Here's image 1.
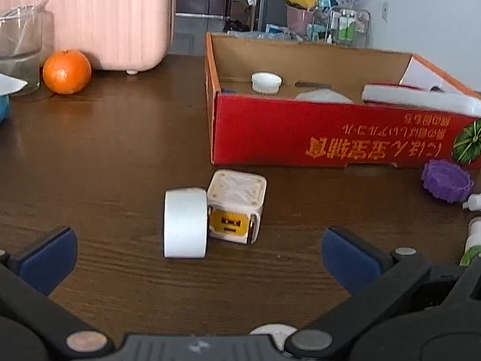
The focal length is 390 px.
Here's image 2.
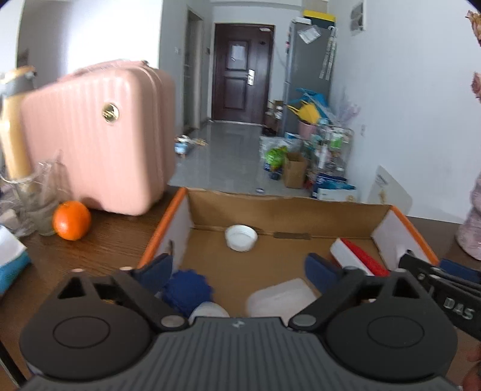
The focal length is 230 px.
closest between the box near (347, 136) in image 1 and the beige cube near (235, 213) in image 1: beige cube
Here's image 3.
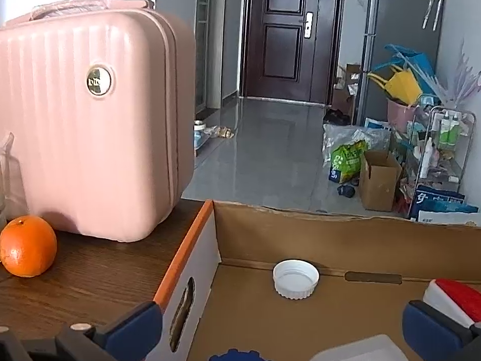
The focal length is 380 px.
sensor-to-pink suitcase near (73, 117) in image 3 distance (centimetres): 30.2
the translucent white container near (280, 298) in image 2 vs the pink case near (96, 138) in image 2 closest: translucent white container
